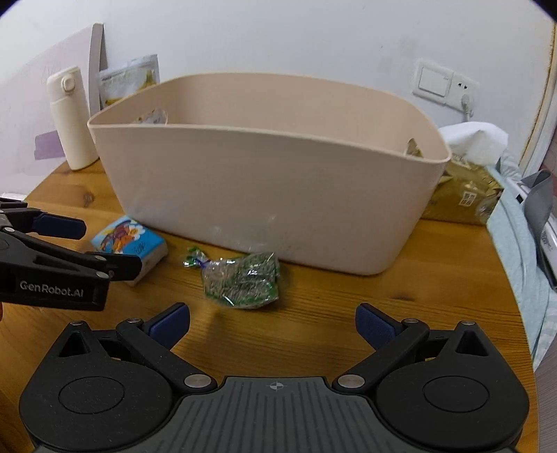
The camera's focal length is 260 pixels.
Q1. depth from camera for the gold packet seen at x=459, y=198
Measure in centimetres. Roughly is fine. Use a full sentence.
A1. The gold packet seen at x=459, y=198 lies at roughly 24 centimetres from the camera.

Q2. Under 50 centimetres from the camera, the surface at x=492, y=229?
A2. Yes

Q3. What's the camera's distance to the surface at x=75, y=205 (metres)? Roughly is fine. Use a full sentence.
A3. The surface at x=75, y=205 appears at a camera distance of 0.27 metres.

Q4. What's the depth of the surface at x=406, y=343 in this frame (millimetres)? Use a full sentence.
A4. In camera coordinates, the surface at x=406, y=343 has a depth of 73 millimetres.

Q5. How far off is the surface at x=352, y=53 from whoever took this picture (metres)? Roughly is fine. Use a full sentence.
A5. The z-distance from the camera to the surface at x=352, y=53 is 0.42 metres.

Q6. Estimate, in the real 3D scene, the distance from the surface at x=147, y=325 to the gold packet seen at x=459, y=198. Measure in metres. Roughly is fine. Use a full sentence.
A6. The vector from the surface at x=147, y=325 to the gold packet seen at x=459, y=198 has a length of 0.31 metres.

